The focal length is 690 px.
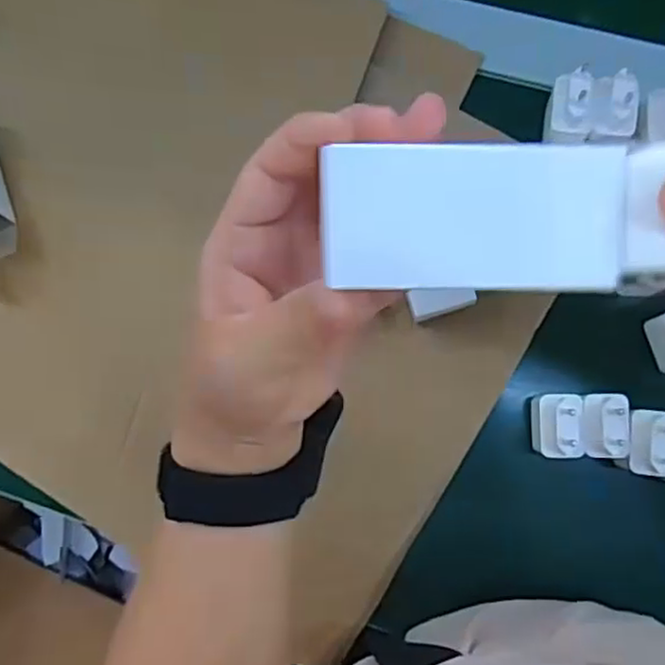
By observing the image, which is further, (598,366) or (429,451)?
(598,366)

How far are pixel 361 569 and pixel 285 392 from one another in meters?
0.260

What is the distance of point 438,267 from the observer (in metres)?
0.213

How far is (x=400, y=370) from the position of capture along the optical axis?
0.483m

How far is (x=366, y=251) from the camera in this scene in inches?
8.17

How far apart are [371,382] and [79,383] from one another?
0.324 meters

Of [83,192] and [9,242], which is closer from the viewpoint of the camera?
[9,242]

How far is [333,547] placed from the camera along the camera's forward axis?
466 millimetres

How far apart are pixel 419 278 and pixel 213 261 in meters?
0.072

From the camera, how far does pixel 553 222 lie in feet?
0.683

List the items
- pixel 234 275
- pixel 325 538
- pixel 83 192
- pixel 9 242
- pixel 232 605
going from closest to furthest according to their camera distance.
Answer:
pixel 234 275 → pixel 232 605 → pixel 325 538 → pixel 9 242 → pixel 83 192

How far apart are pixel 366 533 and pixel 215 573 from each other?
0.202 metres

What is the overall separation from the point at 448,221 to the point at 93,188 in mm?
567

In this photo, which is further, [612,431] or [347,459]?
[347,459]

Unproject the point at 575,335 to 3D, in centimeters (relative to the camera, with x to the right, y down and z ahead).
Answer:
(21.2, 0.3, 58.7)

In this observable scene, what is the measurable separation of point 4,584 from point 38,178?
617mm

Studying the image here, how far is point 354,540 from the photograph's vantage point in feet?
1.541

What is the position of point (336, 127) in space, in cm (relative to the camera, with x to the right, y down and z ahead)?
(0.2, -6.1, 20.6)

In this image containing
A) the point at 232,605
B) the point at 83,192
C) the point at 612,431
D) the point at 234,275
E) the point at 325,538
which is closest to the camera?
the point at 234,275

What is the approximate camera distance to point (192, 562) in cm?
28.2

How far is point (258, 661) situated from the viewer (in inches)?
11.88

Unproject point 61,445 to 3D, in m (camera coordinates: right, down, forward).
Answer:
(-0.254, 0.106, 0.660)

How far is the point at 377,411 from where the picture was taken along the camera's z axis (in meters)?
0.481
